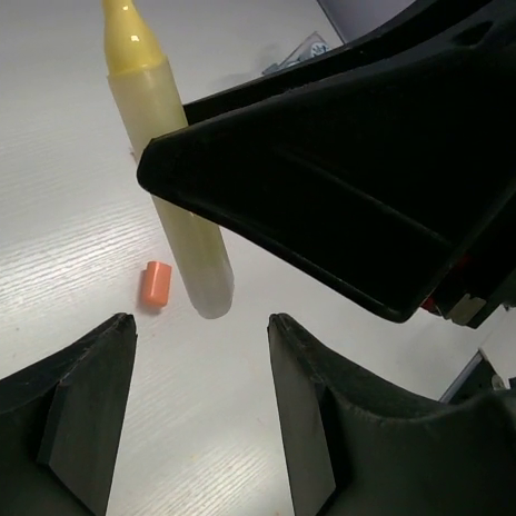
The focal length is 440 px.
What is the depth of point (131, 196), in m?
0.428
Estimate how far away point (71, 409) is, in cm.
8.8
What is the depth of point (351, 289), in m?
0.115
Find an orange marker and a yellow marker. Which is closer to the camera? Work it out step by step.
Orange marker: at (156, 280), depth ≈ 39.3 cm
Yellow marker: at (141, 80), depth ≈ 10.5 cm
Depths: 10.5 < 39.3
Closer to the camera: yellow marker
